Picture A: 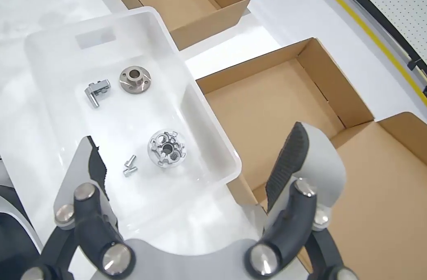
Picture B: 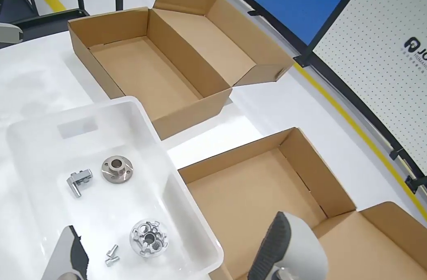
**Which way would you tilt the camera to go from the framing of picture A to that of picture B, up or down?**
up

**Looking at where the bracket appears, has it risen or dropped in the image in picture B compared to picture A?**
dropped

